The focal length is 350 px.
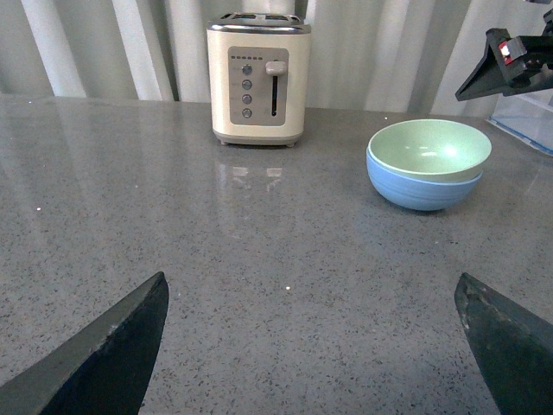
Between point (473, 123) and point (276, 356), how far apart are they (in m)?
0.719

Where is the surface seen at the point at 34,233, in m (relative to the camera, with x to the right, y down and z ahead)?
(-0.249, 0.022, 0.352)

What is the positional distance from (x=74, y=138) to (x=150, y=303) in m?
0.596

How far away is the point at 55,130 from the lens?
60.6 cm

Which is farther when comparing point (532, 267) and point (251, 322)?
point (532, 267)

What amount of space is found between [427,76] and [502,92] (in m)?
0.436

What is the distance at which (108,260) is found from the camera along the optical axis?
0.322 meters

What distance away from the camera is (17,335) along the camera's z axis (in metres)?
0.250

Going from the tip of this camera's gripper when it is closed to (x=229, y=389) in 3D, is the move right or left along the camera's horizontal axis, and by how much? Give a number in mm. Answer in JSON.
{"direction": "left", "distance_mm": 39}

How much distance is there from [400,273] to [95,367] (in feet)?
0.989

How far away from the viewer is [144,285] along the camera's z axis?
3.56 inches

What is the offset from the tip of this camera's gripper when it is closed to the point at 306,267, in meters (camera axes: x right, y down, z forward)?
(0.020, 0.031, 0.226)

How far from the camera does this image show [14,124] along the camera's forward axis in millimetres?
623

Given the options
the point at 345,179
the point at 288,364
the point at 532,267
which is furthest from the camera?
the point at 345,179

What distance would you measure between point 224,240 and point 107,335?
0.285 meters

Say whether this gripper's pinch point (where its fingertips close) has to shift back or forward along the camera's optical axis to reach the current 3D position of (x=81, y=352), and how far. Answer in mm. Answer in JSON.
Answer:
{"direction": "back", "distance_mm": 34}

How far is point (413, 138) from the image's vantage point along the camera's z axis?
0.461m

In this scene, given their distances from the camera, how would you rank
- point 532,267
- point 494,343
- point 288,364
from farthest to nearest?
point 532,267 > point 288,364 > point 494,343

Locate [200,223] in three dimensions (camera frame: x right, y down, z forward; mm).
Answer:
(-83, 12, 381)

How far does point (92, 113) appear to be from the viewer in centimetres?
69.5

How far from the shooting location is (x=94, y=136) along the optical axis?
59.1 cm

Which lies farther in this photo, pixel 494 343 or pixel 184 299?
pixel 184 299

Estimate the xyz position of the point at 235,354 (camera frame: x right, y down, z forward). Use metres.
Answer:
(-0.029, 0.101, 0.244)

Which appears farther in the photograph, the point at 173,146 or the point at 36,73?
the point at 36,73

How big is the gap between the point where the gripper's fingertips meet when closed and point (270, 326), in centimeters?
17.9

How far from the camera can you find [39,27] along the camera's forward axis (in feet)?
2.285

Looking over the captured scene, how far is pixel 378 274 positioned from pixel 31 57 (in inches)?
33.95
